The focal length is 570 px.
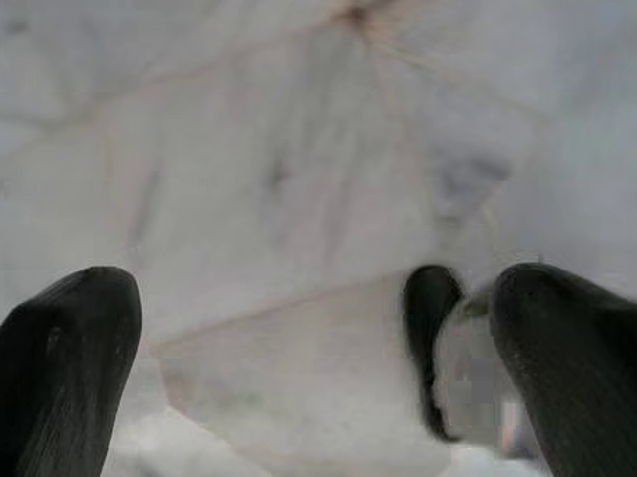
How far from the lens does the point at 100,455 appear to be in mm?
88

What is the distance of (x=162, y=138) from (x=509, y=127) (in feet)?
1.39

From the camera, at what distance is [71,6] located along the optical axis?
0.80 metres

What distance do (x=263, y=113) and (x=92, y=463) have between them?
64.6cm

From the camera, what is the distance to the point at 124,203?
0.72m

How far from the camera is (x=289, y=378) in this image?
0.67 m

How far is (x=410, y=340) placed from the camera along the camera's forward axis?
656mm

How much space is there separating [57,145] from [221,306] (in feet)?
1.09

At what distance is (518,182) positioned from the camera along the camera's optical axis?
657 mm

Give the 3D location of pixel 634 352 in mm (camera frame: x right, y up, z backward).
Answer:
(38, -14, -71)

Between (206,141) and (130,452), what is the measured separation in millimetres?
402

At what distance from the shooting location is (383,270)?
66.9 cm

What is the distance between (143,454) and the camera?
0.68 metres

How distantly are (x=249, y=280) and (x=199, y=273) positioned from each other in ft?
0.21

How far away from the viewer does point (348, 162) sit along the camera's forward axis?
0.68 m

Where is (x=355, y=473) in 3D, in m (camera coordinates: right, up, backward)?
(0.042, -0.273, -0.656)

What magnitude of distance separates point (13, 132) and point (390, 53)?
53.6cm

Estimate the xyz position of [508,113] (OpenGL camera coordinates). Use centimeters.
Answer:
(21.6, 14.3, -66.5)
